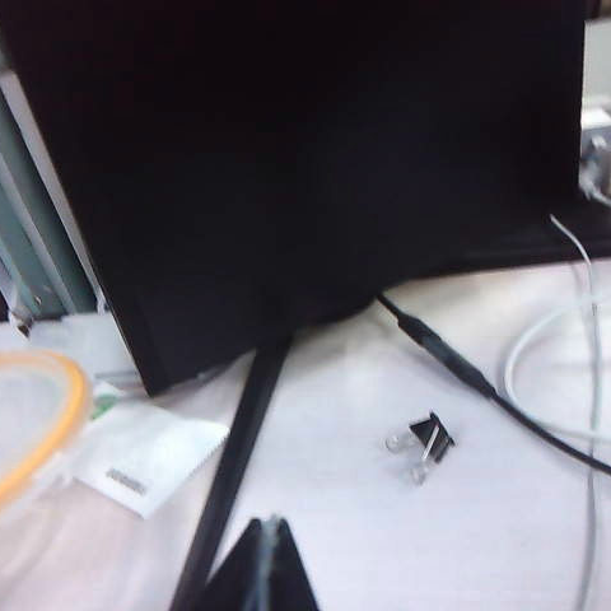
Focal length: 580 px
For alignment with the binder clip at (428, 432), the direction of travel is right.
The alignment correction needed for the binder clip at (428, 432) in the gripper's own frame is 6.1cm right and 13.0cm down.
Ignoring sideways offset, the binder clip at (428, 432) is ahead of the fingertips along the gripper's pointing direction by 17.5cm.
